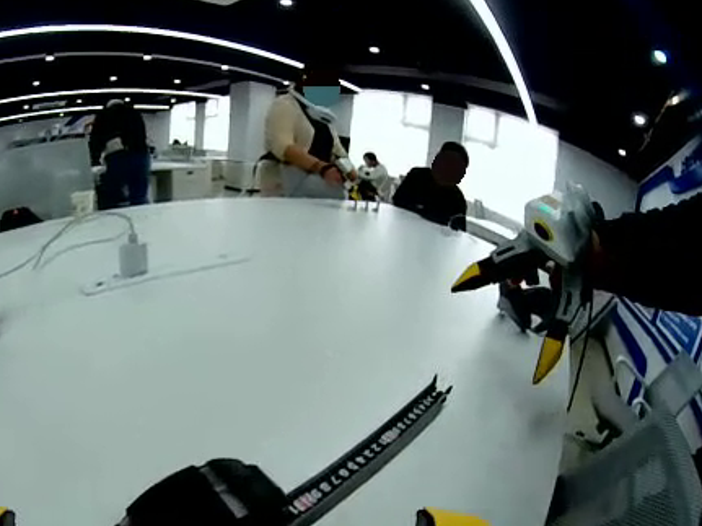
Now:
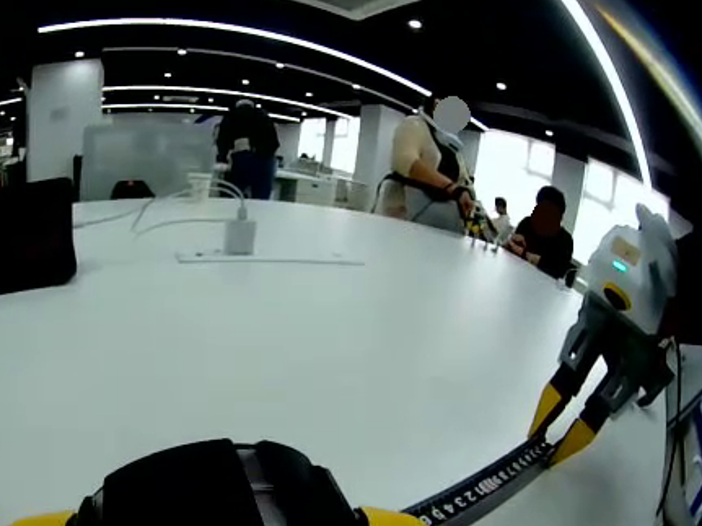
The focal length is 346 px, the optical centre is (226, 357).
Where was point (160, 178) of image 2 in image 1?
[40, 193]
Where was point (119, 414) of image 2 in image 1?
[85, 453]
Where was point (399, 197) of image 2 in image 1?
[275, 174]
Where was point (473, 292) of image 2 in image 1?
[356, 263]
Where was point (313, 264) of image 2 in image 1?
[204, 270]
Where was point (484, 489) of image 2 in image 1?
[387, 439]
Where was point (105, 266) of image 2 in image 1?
[18, 312]
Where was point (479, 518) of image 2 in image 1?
[386, 463]
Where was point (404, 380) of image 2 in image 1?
[303, 366]
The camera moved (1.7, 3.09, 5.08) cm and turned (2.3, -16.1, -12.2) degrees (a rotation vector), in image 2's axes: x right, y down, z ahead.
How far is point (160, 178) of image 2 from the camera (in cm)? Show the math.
Same point in image 1: (40, 193)
Lens distortion: too large to triangulate
Depth ~ 105.0 cm
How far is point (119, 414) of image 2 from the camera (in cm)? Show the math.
Same point in image 1: (85, 453)
Lens distortion: too large to triangulate
Depth ~ 21.5 cm
